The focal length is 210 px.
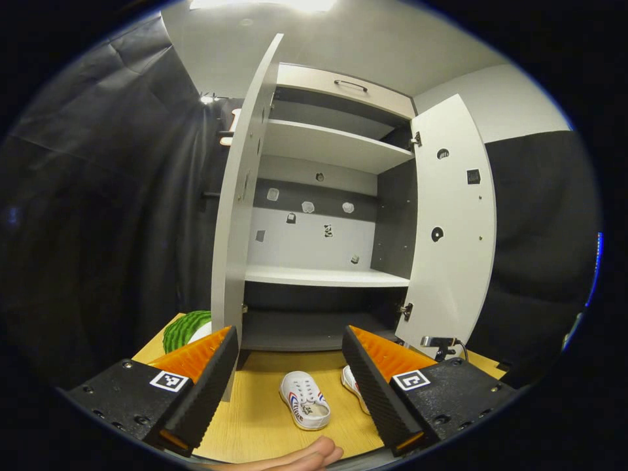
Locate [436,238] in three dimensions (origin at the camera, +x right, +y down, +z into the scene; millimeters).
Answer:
(305, 8, 452)

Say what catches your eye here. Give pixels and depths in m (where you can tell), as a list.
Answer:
- cabinet (322,278): 0.496 m
- shoe (303,409)

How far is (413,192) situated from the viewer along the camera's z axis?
1.856ft

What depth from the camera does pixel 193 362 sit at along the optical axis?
3.08 inches

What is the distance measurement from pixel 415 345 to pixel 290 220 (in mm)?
589

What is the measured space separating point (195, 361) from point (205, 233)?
91.3 cm

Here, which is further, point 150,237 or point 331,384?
point 150,237

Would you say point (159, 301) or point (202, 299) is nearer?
point (159, 301)

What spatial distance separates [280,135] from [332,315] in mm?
667

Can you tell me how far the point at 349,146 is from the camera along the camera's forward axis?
0.589 meters

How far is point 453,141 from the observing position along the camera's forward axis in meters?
0.389

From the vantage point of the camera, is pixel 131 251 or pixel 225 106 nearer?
pixel 131 251

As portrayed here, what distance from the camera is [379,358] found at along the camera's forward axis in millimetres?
97

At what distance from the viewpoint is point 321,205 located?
0.736 m

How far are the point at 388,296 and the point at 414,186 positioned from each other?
15.17 inches

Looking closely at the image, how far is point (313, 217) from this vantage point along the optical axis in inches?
28.74

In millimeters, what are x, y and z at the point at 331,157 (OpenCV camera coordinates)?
(69, -308, 682)

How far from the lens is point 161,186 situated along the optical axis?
27.04 inches
